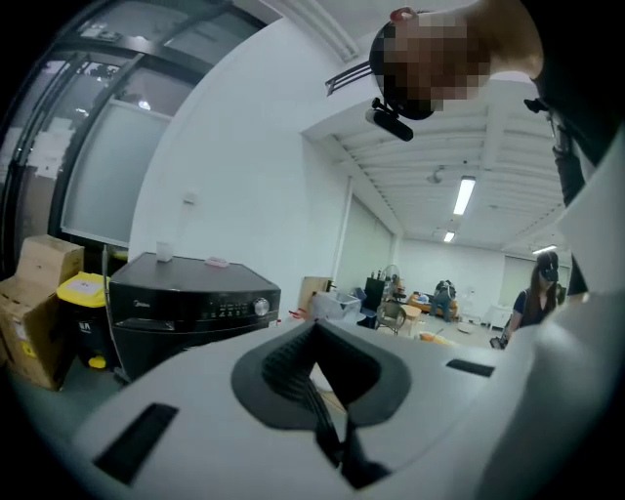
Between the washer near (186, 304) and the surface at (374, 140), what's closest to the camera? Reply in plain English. I'd say the washer near (186, 304).
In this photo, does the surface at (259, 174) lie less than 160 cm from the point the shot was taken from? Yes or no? yes
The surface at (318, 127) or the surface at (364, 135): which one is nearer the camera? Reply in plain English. That would be the surface at (318, 127).
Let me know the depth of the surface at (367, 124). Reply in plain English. Approximately 132 cm.
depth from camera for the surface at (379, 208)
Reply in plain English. The camera is 324 cm from the surface at (379, 208).
